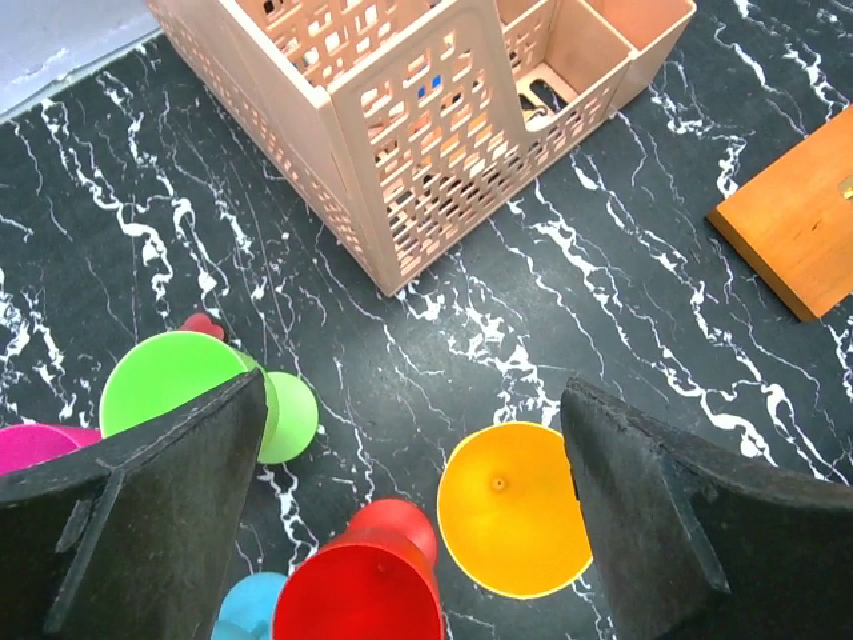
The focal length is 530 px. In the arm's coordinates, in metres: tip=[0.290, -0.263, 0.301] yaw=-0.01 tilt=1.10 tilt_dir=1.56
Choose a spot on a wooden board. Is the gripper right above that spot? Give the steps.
Wooden board: at (787, 220)
Spot straight below the gripper: (419, 426)
Gap right in the picture ≈ 0.303 m
Gap up in the picture ≈ 0.165 m
Picture right, in the arm's axes = (cos(yaw), sin(yaw)) = (cos(-0.01), sin(-0.01)) = (1.000, -0.010)
Picture up, in the arm's axes = (-sin(yaw), cos(yaw)) = (0.010, 1.000)
Move = gap right × picture right + gap up × picture up = 0.303 × (1.000, -0.010) + 0.165 × (0.010, 1.000) = (0.305, 0.162) m
Target = tip + move = (0.290, -0.263) + (0.305, 0.162) = (0.595, -0.101) m
Distance to move = √(0.305² + 0.162²) = 0.345 m
Lined up (within 0.02 m)? 0.345 ≥ 0.02, so no
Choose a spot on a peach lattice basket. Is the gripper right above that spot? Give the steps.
Peach lattice basket: at (407, 114)
Spot straight below the gripper: (419, 426)
Gap right in the picture ≈ -0.003 m
Gap up in the picture ≈ 0.128 m
Picture right, in the arm's axes = (cos(yaw), sin(yaw)) = (cos(-0.01), sin(-0.01)) = (1.000, -0.010)
Picture up, in the arm's axes = (-sin(yaw), cos(yaw)) = (0.010, 1.000)
Move = gap right × picture right + gap up × picture up = -0.003 × (1.000, -0.010) + 0.128 × (0.010, 1.000) = (-0.002, 0.128) m
Target = tip + move = (0.290, -0.263) + (-0.002, 0.128) = (0.288, -0.135) m
Distance to move = √((-0.002)² + 0.128²) = 0.128 m
Lined up (within 0.02 m)? 0.128 ≥ 0.02, so no
